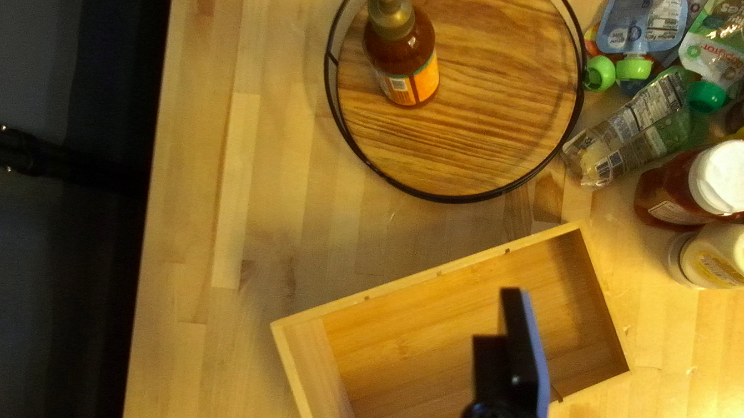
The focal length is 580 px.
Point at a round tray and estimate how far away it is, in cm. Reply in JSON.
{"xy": [459, 149], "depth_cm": 55.1}
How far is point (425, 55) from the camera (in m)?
0.45
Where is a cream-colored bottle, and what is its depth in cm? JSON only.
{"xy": [729, 257], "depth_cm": 44.0}
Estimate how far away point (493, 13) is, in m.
0.55
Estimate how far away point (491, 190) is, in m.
0.55
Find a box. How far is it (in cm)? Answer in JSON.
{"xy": [378, 346], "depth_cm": 56.2}
